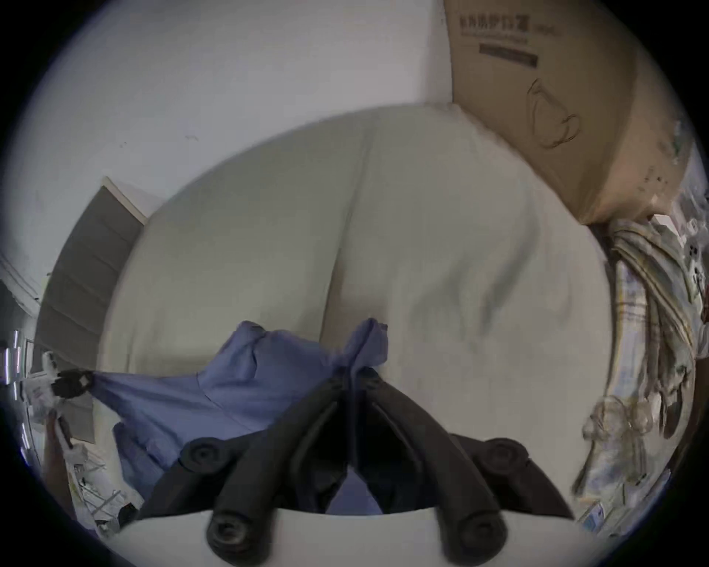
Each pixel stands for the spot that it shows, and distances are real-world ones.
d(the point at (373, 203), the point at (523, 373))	27 cm.
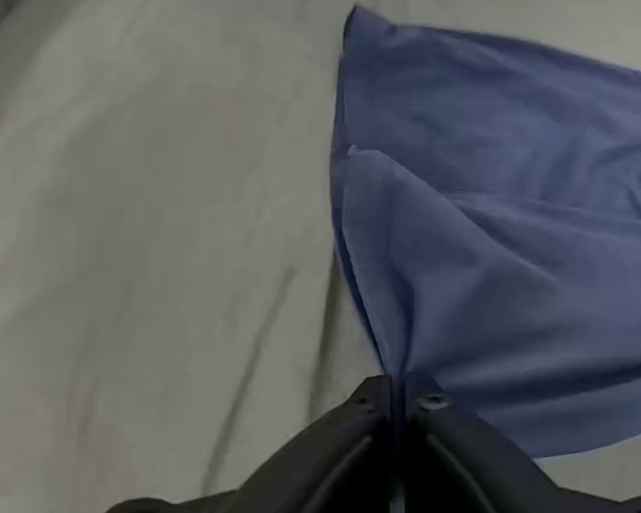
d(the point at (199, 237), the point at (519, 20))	36 cm.
